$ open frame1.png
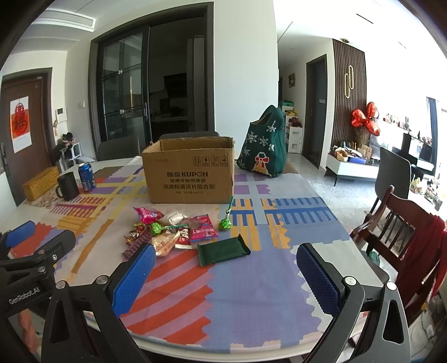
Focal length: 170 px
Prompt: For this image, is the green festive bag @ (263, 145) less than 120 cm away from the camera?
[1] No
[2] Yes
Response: [2]

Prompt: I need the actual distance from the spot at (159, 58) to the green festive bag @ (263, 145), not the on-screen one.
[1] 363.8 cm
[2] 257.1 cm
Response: [1]

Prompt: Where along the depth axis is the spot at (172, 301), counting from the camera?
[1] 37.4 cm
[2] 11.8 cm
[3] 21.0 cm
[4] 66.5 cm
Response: [3]

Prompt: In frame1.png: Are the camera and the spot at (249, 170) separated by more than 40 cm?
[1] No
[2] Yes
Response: [2]

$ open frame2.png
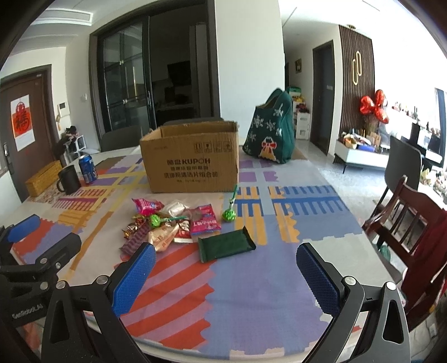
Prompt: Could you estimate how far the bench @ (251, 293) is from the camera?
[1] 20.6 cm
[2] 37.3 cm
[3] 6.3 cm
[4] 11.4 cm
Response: [1]

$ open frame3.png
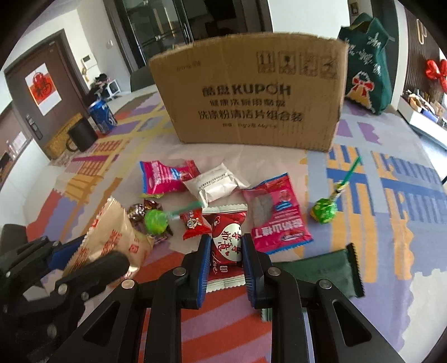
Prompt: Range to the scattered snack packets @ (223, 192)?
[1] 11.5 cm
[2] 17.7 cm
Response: [2]

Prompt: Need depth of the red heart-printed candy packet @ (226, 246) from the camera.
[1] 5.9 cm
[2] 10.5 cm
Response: [2]

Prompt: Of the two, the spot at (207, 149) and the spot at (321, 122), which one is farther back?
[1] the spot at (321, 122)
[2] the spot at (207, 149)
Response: [2]

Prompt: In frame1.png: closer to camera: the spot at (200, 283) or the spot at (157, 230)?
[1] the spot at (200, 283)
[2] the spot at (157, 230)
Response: [1]

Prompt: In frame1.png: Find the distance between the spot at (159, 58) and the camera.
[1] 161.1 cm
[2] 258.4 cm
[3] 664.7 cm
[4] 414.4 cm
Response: [2]

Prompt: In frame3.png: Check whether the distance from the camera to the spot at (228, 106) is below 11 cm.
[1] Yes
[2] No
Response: [2]

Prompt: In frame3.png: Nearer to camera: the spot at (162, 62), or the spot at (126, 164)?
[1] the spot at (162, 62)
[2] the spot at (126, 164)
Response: [1]

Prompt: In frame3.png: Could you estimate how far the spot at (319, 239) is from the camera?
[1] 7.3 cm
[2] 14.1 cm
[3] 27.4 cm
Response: [2]

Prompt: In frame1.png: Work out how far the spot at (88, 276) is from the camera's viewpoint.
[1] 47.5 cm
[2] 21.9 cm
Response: [2]

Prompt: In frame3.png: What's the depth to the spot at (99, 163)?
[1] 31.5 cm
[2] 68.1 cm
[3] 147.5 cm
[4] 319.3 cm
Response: [1]

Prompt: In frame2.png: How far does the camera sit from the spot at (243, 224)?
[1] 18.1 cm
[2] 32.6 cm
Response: [2]

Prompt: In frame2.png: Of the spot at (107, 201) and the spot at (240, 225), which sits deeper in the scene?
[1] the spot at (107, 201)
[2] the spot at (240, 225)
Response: [1]

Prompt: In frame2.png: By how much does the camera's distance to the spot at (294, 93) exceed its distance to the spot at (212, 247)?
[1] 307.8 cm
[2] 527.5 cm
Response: [1]

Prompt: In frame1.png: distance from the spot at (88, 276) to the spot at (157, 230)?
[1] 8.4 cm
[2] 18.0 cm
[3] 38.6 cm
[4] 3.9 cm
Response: [2]

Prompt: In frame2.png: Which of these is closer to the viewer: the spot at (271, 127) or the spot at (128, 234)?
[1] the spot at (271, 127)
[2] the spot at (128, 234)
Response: [2]

